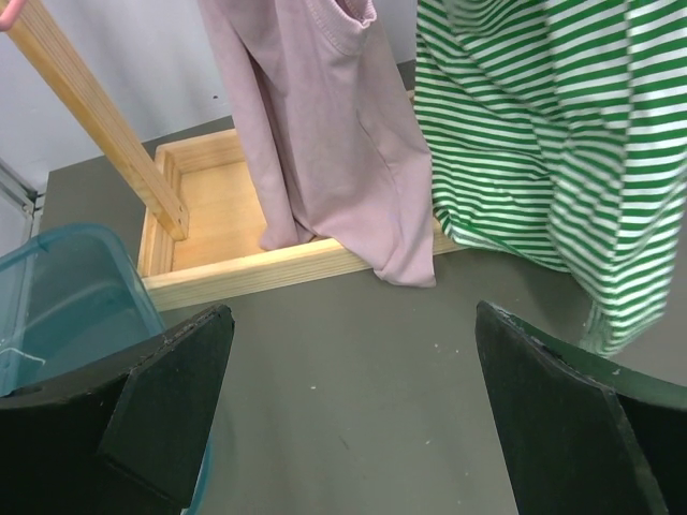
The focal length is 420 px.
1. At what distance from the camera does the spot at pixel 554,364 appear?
approximately 0.089 meters
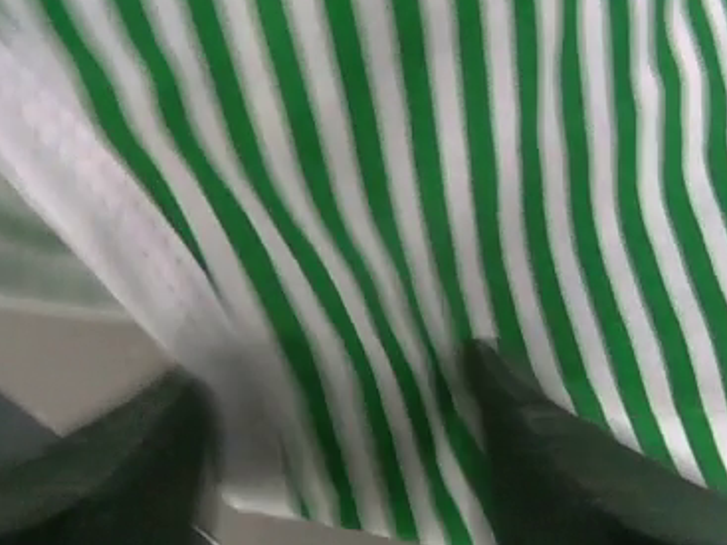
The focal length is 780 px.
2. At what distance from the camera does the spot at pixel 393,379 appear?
approximately 0.159 meters
